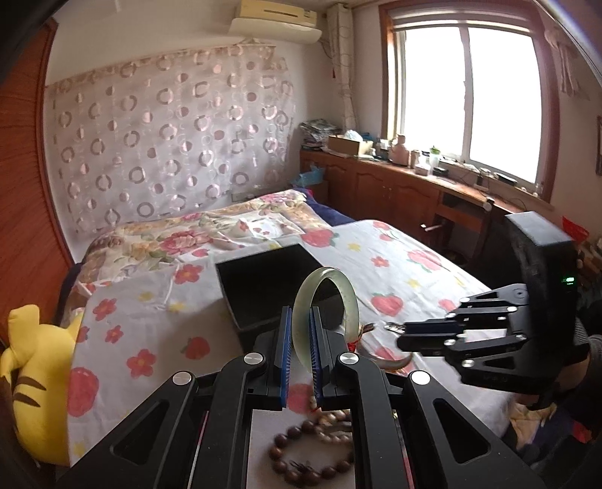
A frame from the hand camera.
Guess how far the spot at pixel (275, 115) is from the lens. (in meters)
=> 1.89
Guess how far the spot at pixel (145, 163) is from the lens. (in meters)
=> 1.49
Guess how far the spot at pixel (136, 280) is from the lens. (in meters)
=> 0.35
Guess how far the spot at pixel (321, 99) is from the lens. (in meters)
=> 2.03
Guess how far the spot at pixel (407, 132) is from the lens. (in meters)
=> 1.70
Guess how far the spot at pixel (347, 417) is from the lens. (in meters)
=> 0.17
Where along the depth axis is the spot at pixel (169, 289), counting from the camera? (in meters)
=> 0.33
